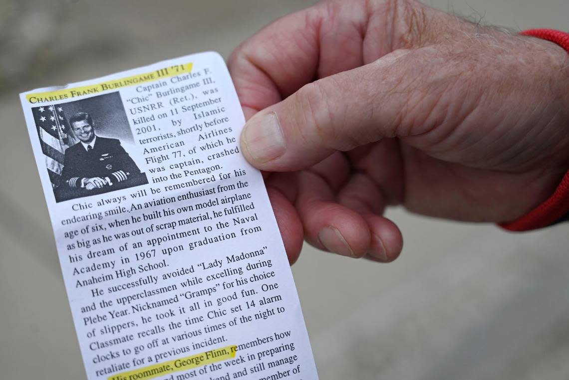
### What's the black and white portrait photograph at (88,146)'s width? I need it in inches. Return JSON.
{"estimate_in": 1.2}

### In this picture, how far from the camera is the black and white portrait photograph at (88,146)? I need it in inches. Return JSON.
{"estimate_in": 10.1}

